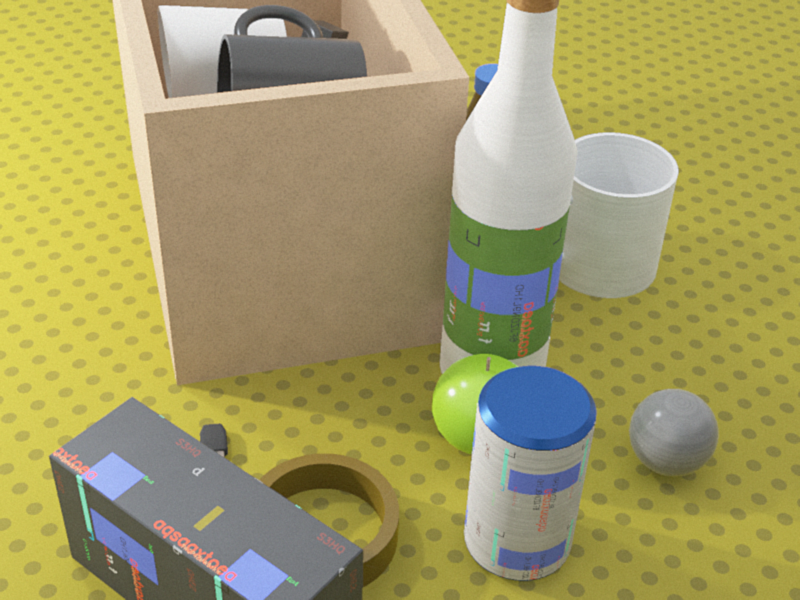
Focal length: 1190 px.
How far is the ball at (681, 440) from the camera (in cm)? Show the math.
Actual span ≈ 5.5 cm
Opposite edges: (642, 401), (704, 463)
Span in the image = √((704 − 642)² + (463 − 401)²) = 88 px
Distance = focal length × actual span / span in the image = 1190 × 5.5 / 88 = 74.4 cm
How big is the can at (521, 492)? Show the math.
Actual span ≈ 13.2 cm
Opposite edges: (505, 577), (545, 367)
Span in the image = √((545 − 505)² + (577 − 367)²) = 214 px
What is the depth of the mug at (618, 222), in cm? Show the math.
Actual span ≈ 12.8 cm
Opposite edges: (609, 297), (629, 135)
Span in the image = √((629 − 609)² + (297 − 135)²) = 163 px
Distance = focal length × actual span / span in the image = 1190 × 12.8 / 163 = 93.4 cm
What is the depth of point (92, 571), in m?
0.709
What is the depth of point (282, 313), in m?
0.822
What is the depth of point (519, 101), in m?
0.703
